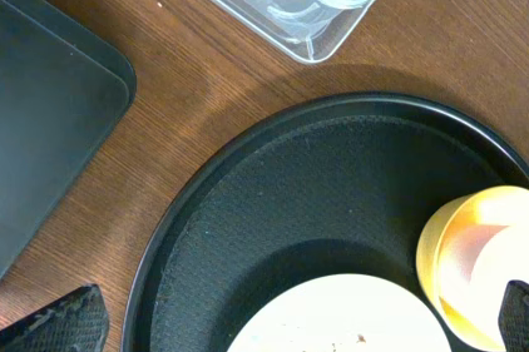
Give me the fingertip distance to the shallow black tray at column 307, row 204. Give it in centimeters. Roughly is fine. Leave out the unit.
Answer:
21
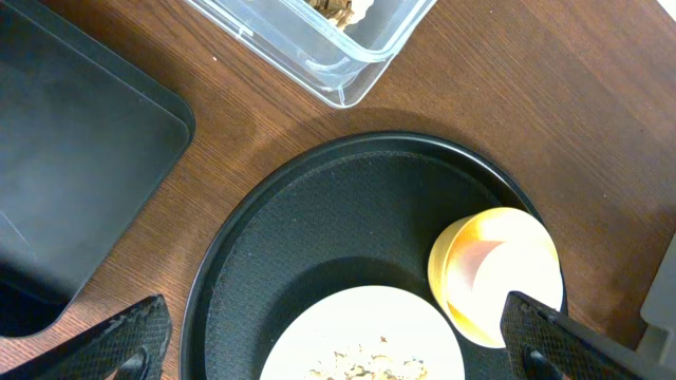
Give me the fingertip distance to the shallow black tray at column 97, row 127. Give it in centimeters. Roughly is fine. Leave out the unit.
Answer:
26
